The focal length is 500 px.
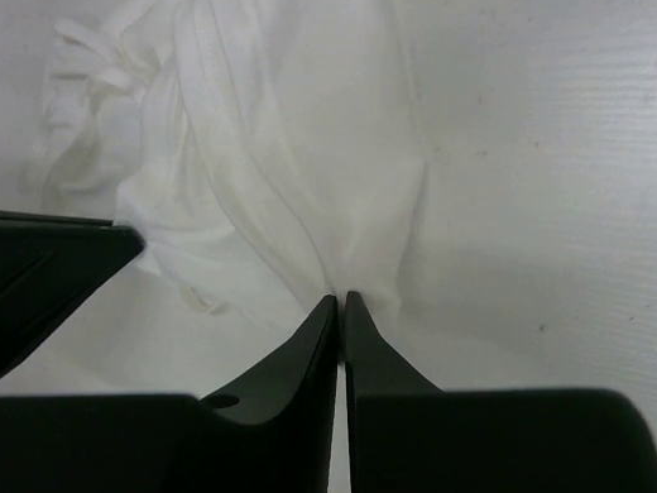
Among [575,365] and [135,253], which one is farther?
[135,253]

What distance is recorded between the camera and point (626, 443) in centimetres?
3.0

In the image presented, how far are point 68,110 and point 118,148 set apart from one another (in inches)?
1.91

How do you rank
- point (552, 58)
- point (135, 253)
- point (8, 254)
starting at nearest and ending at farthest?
1. point (552, 58)
2. point (8, 254)
3. point (135, 253)

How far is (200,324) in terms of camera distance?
259 mm

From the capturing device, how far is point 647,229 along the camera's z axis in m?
0.164

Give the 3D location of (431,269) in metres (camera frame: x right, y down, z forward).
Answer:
(0.042, 0.009, 0.200)

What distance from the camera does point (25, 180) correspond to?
316 mm

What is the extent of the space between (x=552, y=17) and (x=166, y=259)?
186 mm

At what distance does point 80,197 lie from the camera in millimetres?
282

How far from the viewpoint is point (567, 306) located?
6.98 inches

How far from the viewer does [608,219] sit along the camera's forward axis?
0.169 m

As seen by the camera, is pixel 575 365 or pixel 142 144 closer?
pixel 575 365

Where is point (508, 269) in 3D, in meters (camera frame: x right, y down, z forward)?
(0.069, 0.009, 0.186)

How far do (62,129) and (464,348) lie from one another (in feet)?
0.797

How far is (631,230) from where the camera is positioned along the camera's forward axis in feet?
0.544

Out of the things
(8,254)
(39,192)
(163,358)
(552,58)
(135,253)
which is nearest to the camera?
(552,58)

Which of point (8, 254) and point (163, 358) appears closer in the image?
point (8, 254)

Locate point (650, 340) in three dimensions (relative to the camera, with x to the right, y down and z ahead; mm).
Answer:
(112, 33, 166)

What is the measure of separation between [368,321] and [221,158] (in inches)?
4.83

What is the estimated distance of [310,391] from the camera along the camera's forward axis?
0.083 meters

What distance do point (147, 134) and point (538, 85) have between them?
0.171 metres

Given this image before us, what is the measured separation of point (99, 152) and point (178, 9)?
0.088m
